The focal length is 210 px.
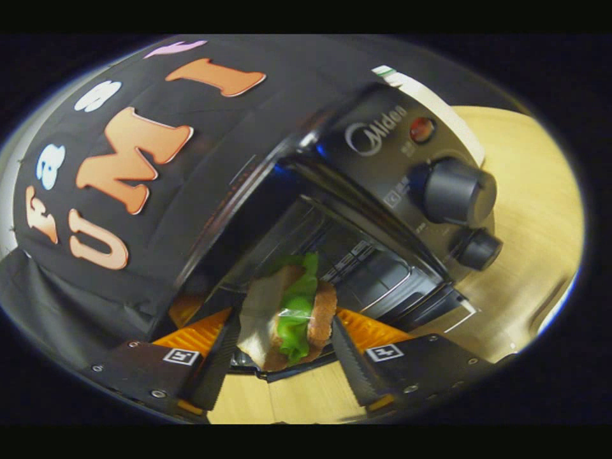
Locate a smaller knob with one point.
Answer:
(479, 248)

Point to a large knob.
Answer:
[458,192]

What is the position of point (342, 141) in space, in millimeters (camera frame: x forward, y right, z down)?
(70, 14, -37)

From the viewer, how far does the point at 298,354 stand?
0.346 feet

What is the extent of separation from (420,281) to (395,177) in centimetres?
12.4

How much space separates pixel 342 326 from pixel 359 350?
0.092 ft

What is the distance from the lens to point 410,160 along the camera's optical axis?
0.077 metres

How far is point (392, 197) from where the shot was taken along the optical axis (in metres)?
0.083

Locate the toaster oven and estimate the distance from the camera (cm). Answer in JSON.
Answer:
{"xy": [377, 192], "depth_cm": 8.0}

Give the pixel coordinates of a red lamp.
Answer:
(422,129)

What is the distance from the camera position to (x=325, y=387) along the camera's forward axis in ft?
0.607

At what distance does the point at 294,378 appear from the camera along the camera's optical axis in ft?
0.706

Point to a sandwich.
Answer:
(289, 312)

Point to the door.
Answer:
(444,309)

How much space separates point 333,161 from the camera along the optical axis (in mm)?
72

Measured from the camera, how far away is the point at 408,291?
0.161 m

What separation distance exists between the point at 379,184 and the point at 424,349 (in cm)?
8.1

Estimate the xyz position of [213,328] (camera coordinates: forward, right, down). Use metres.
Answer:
(0.097, -0.050, 0.064)

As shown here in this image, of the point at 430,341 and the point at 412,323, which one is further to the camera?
the point at 412,323

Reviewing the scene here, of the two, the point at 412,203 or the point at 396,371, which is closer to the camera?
the point at 396,371

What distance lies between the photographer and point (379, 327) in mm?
97

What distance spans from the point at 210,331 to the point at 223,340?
1.1cm

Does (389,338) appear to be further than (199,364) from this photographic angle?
Yes
